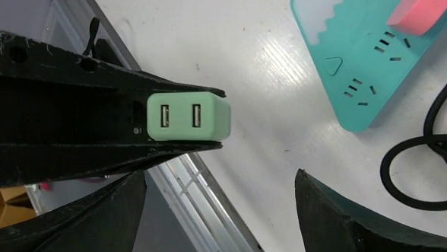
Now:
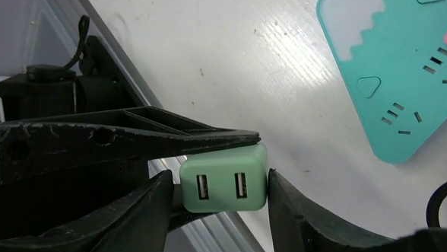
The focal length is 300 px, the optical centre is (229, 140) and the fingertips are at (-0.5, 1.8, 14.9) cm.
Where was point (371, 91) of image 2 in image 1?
[335, 69]
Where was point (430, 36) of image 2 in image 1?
[378, 22]
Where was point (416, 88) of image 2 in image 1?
[370, 65]
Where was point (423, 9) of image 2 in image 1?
[372, 1]
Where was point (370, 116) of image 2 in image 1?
[335, 91]
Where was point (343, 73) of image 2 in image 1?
[313, 55]
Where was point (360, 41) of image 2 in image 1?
[325, 28]
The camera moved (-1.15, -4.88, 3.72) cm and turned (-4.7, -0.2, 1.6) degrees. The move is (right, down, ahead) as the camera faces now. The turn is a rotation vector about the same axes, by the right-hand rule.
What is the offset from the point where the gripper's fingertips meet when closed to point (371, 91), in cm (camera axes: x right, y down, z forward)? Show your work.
Same point in image 1: (335, 69)
Lens distortion: small
With the camera's turn undone = (335, 69) rotated by (4.7, 0.2, -1.6) degrees = (336, 39)
Parallax in y = 39 - 91 = -52 px
Pixels from centre = 39 - 140 = -101 px
Depth = (focal length · move down - pixels from centre · move ahead) / parallax = (300 · (-4.88) - (-101) · 3.72) / (-52) = (-1464 - (-375.72)) / (-52) = -1088.28 / (-52) = 20.9 cm
Right of the camera = (x - centre x) · depth / focal length = (371 - 229) · 20.9 / 300 = 9.9 cm
Down from the camera = (y - centre y) · depth / focal length = (91 - 140) · 20.9 / 300 = -3.4 cm
Offset = (right, down, depth) - fingertips = (9.9, -3.4, 20.9) - (-0.5, 1.8, 14.9) = (10.4, -5.2, 6.0) cm
Is that point where the fingertips would close? no
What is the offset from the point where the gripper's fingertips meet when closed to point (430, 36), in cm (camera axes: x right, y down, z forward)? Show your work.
Same point in image 1: (378, 22)
Lens distortion: small
With the camera's turn undone = (378, 22) rotated by (4.7, 0.2, -1.6) degrees = (381, -12)
Parallax in x = 381 - 430 = -49 px
Pixels from centre = 381 - 229 = 152 px
Depth = (focal length · move right - pixels from centre · move ahead) / parallax = (300 · (-1.15) - 152 · 3.72) / (-49) = (-345 - 565.44) / (-49) = -910.44 / (-49) = 18.6 cm
Right of the camera ≈ 12.7 cm
Down from the camera ≈ -6.5 cm
Offset = (right, down, depth) - fingertips = (12.7, -6.5, 18.6) - (-0.5, 1.8, 14.9) = (13.2, -8.3, 3.7) cm
Is that point where the fingertips would close? no
